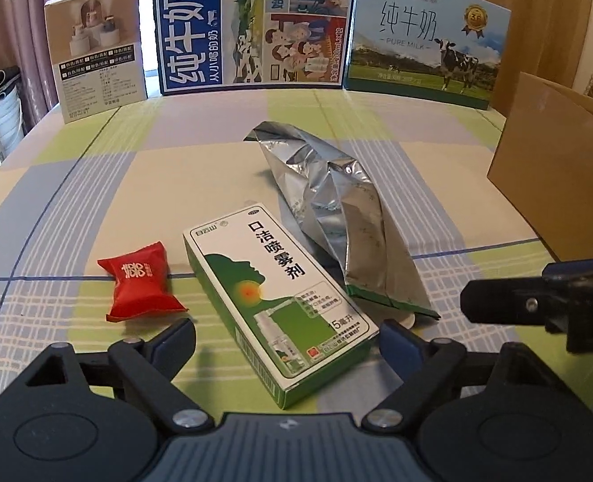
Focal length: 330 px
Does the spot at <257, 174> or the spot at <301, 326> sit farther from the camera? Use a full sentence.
Seen from the camera, of the spot at <257, 174> and the spot at <301, 326> the further one is the spot at <257, 174>.
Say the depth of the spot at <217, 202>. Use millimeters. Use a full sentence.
The z-distance from the camera to the spot at <217, 202> is 263 mm.
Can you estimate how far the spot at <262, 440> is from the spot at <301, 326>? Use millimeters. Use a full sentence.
Taking depth into account, the spot at <301, 326> and the spot at <262, 440> are 100 mm apart.
